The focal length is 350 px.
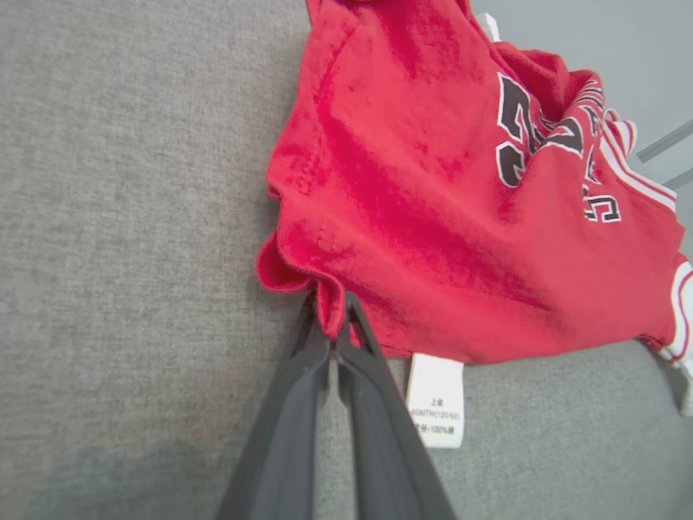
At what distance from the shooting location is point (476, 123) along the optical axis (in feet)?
0.62

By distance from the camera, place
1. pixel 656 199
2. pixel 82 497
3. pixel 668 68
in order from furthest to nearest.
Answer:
pixel 668 68
pixel 656 199
pixel 82 497

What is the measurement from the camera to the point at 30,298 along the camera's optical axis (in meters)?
0.08

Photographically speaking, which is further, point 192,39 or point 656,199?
point 656,199

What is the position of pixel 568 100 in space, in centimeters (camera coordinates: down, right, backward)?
(-12.0, 16.7, -27.0)

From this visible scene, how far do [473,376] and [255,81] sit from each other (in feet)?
0.49

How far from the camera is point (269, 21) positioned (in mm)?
169

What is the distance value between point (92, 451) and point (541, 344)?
0.551ft

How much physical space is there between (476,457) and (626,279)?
0.17 meters

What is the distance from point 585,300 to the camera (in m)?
0.17

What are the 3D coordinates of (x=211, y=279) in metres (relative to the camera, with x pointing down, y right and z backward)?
(0.006, -0.040, -0.104)

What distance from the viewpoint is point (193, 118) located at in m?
0.12

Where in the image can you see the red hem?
(330, 310)

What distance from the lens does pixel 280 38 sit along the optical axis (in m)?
0.17

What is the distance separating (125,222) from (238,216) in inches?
1.28

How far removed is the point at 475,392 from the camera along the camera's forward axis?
0.14 meters

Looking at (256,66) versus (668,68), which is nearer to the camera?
(256,66)

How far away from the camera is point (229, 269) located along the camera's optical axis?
108 mm
